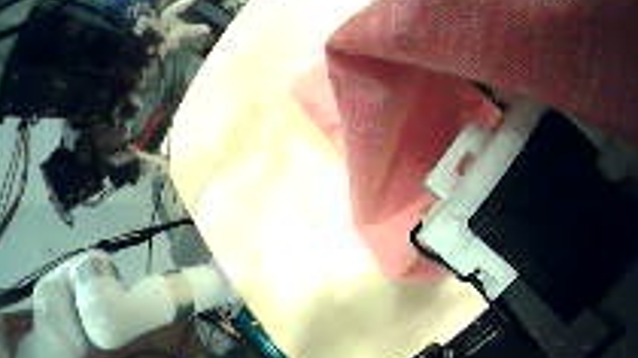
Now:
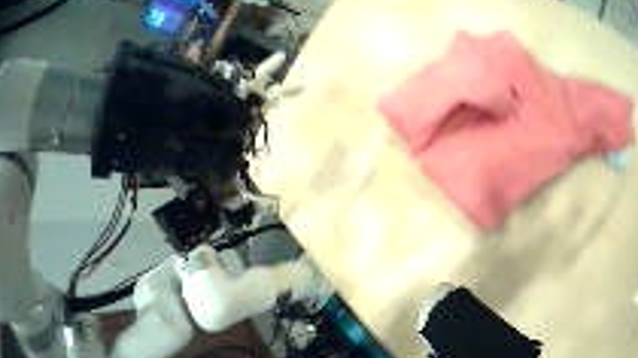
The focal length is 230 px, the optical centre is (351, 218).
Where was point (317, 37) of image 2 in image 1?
[253, 6]
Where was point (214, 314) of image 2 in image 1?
[107, 331]
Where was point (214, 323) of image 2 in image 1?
[107, 341]
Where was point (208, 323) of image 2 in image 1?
[101, 340]
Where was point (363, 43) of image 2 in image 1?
[293, 13]
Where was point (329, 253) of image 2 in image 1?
[234, 258]
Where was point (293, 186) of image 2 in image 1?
[200, 176]
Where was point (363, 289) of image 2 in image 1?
[269, 303]
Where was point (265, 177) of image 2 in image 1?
[176, 164]
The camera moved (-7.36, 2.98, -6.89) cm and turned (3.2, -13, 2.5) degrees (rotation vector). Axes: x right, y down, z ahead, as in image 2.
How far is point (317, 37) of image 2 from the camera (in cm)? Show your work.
Match in image 1: (253, 6)
Lens distortion: too large to triangulate
Estimated depth: about 53.5 cm
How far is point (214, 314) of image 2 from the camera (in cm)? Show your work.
Match in image 1: (107, 331)
Lens distortion: too large to triangulate
Estimated depth: about 32.8 cm
